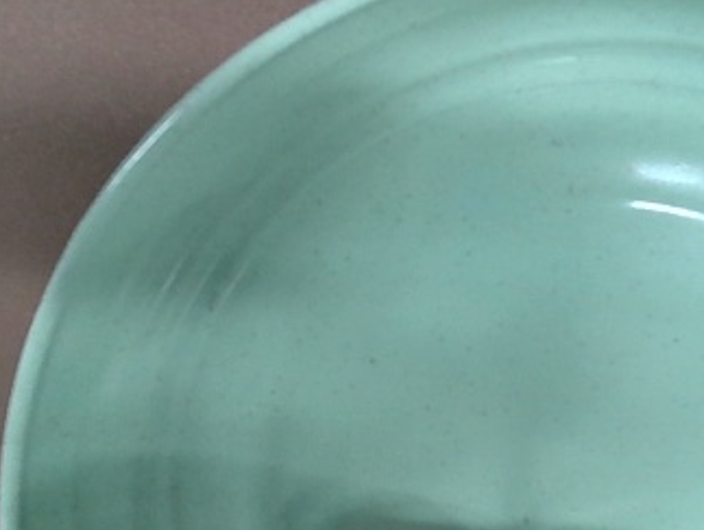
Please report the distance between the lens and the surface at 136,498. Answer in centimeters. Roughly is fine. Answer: 15 cm.
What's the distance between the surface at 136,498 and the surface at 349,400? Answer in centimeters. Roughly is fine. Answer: 4 cm.
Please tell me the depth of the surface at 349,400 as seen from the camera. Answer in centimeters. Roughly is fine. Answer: 15 cm.
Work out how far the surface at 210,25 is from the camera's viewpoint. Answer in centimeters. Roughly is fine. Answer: 15 cm.
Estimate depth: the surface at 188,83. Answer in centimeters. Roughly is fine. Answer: 15 cm.
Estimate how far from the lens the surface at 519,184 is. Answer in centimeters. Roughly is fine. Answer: 14 cm.
